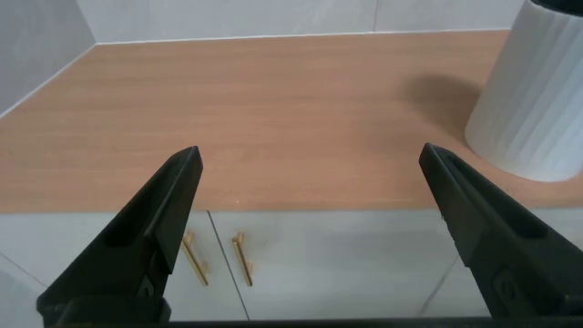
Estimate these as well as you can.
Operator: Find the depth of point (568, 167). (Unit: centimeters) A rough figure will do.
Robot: about 39 centimetres
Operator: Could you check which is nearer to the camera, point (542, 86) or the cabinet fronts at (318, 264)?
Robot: point (542, 86)
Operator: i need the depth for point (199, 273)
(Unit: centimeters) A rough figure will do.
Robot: about 51 centimetres
